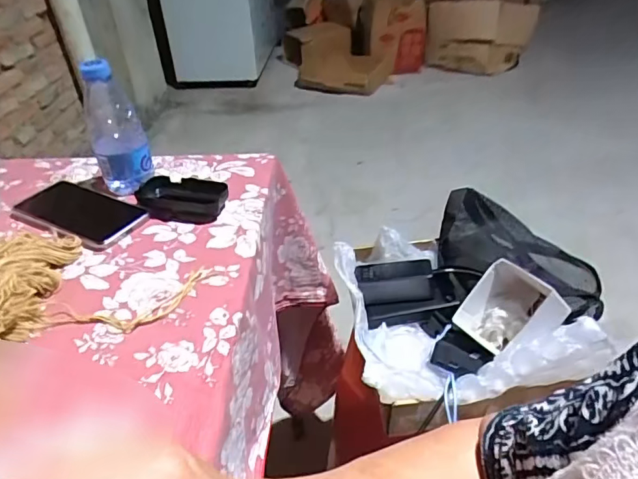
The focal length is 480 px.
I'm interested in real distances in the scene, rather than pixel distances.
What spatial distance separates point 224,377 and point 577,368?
0.43m

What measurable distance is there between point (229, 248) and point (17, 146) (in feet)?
6.47

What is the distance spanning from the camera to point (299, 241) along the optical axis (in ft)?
2.52

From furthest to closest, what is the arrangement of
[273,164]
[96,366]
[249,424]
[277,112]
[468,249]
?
[277,112]
[468,249]
[273,164]
[249,424]
[96,366]

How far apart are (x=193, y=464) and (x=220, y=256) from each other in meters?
0.33

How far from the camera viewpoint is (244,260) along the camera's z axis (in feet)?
1.69

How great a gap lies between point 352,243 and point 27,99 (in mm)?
1633

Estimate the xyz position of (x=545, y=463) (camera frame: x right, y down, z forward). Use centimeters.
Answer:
(12.8, 12.6, 27.3)

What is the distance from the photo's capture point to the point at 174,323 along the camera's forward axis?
1.469 ft

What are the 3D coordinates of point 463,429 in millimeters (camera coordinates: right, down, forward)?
(108, 141, 360)

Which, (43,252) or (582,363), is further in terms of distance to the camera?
(582,363)

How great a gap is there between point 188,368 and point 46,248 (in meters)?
0.24

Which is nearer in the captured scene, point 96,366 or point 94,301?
point 96,366

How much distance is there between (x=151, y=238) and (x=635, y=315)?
1475 mm

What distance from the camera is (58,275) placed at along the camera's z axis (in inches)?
19.89

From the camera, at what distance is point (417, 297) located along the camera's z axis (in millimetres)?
799

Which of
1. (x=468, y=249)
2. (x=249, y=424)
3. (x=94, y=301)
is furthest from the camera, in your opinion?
(x=468, y=249)

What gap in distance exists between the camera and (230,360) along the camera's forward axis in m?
0.41

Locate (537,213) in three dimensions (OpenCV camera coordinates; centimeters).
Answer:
(78.8, -9.3, 174.4)

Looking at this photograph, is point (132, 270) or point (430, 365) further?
point (430, 365)

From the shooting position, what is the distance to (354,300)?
2.473ft

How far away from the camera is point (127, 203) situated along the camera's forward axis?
60.6 centimetres

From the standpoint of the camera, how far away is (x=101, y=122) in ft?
1.98
